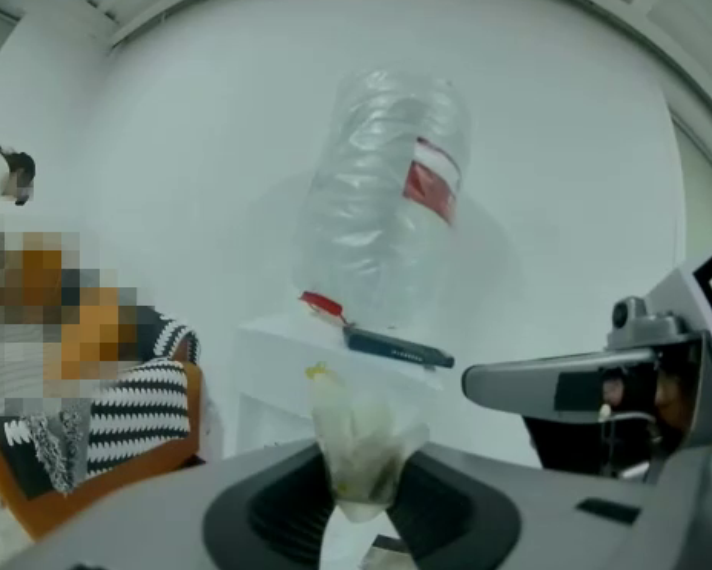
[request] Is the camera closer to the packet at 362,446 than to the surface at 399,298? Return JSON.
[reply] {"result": true}
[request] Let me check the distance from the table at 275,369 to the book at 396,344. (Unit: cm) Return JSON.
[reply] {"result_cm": 16.7}
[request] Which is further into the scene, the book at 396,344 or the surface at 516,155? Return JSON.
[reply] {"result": "surface at 516,155"}
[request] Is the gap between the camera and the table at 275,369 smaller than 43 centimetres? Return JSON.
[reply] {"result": true}
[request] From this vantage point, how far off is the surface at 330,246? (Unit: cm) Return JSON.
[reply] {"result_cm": 33.1}
